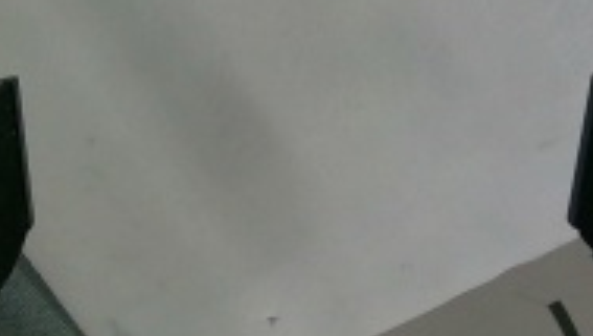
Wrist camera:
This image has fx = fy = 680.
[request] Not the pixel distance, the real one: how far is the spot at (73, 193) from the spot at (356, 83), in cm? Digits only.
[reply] 7
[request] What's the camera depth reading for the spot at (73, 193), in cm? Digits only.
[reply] 16
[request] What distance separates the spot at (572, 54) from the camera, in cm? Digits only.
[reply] 16
